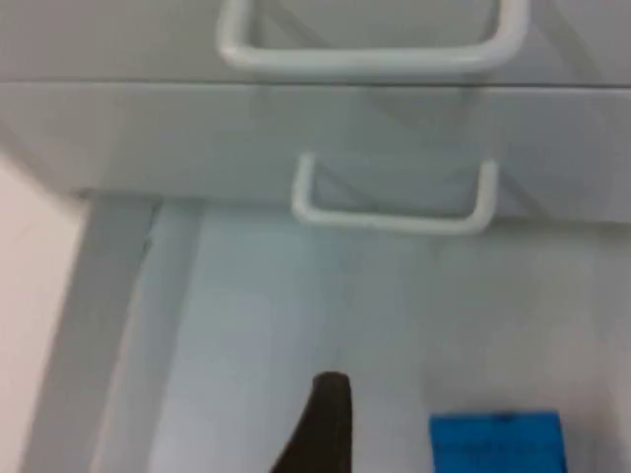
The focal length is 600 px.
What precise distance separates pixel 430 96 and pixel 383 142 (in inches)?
1.12

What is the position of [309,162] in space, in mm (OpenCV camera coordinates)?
(-2, -33, 218)

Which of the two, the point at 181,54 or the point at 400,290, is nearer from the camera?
the point at 181,54

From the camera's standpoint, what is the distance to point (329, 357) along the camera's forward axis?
1.087ft

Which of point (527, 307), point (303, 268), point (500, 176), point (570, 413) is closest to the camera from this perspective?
point (500, 176)

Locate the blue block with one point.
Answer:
(497, 441)

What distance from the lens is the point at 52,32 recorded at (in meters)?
0.174

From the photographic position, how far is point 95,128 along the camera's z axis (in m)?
0.223

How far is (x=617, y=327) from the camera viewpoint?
0.313 m

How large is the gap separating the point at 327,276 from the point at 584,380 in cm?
14.5

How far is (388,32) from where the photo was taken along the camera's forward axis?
0.160m

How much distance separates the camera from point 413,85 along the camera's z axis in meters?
0.175

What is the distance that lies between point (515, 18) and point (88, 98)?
13.8 cm

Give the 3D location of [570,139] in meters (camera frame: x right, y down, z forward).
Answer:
(0.079, -0.035, 0.187)

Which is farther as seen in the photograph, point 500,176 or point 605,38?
point 500,176

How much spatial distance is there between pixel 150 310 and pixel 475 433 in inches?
7.91

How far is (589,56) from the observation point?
15.8 cm

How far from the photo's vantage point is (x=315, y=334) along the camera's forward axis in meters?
0.338
